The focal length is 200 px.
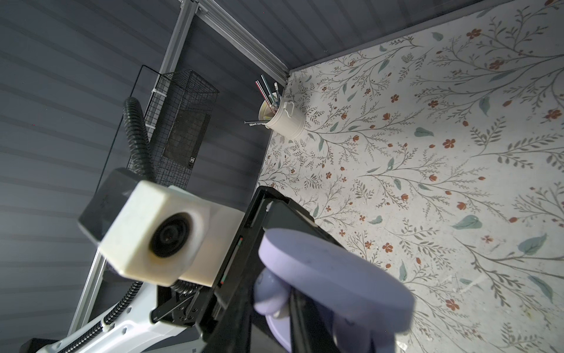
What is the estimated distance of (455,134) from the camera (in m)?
0.339

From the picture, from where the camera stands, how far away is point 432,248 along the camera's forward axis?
322 mm

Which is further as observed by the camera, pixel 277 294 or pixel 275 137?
pixel 275 137

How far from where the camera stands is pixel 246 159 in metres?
0.744

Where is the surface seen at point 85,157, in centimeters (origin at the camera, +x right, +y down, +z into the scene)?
(-44.5, -3.5, 46.7)

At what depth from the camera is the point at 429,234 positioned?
330 mm

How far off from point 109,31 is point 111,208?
0.584m

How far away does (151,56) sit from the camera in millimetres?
515

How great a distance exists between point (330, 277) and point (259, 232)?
0.072 meters

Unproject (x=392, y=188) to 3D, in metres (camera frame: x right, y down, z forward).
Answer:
(0.234, 0.027, 0.389)

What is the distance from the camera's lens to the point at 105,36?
455mm

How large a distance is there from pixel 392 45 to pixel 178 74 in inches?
21.97

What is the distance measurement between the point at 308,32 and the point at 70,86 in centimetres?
60.5

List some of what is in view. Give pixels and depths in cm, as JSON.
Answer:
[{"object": "earbud", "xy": [269, 293], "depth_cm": 7.8}, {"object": "lid", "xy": [335, 275], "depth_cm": 6.5}]

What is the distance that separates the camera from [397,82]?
0.435 m

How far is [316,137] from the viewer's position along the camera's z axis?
0.570 metres

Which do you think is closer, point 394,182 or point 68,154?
point 394,182

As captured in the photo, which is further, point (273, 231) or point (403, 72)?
point (403, 72)
